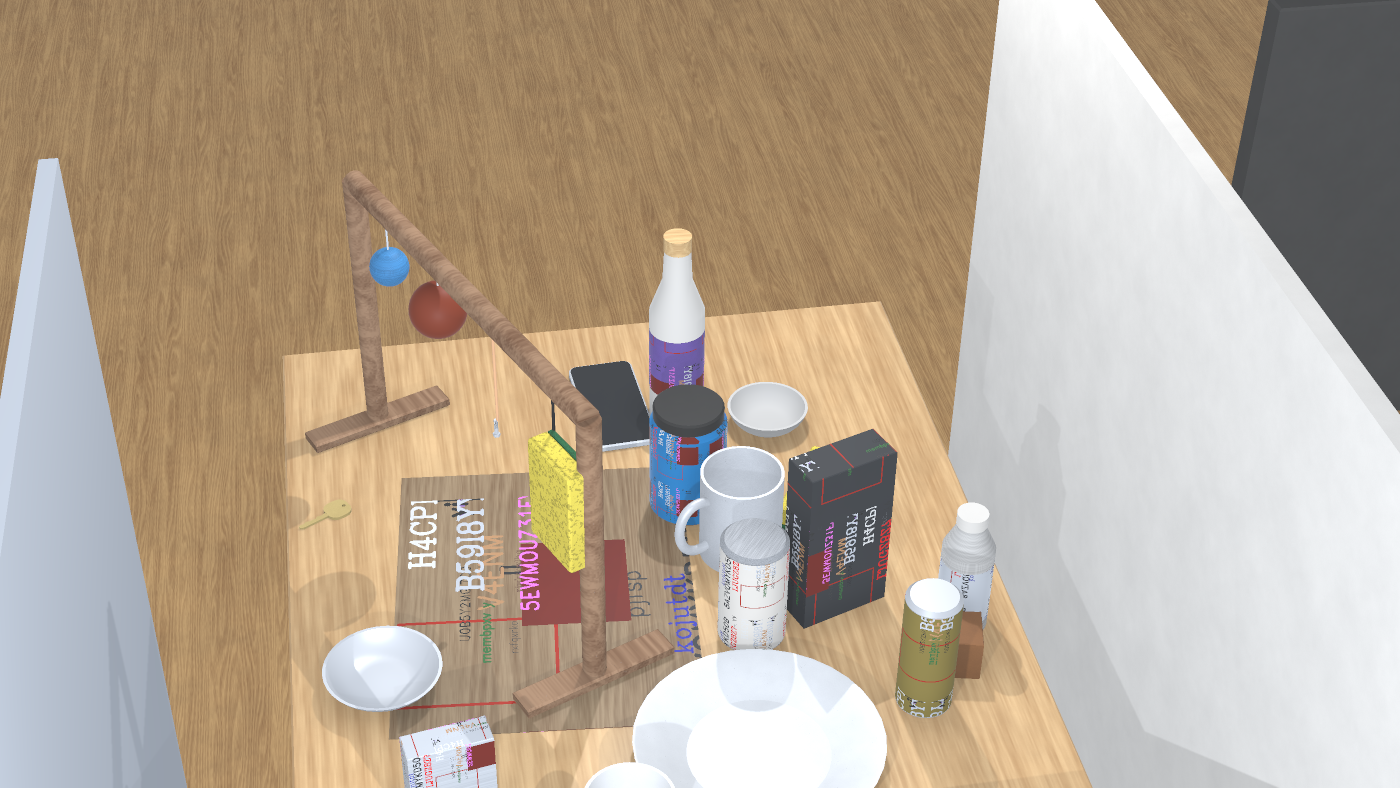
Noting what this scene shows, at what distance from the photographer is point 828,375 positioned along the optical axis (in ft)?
7.569

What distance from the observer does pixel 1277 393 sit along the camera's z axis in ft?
5.304

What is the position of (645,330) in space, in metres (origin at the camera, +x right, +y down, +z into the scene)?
(-0.064, -0.074, 2.372)

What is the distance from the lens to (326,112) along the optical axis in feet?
15.111

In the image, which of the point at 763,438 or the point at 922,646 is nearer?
the point at 922,646

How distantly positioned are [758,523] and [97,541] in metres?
0.737

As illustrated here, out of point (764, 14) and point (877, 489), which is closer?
point (877, 489)

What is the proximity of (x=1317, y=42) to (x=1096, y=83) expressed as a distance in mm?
1451

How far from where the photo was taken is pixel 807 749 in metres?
1.844

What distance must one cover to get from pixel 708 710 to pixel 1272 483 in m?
0.560

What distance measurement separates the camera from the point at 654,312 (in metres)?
2.151

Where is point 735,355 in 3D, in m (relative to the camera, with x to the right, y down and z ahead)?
(0.041, -0.044, 2.335)

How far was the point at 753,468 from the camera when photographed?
205.2 cm

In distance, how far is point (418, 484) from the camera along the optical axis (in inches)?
84.33

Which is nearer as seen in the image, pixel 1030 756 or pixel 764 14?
pixel 1030 756

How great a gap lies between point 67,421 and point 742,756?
0.764 metres

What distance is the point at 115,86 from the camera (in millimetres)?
4689
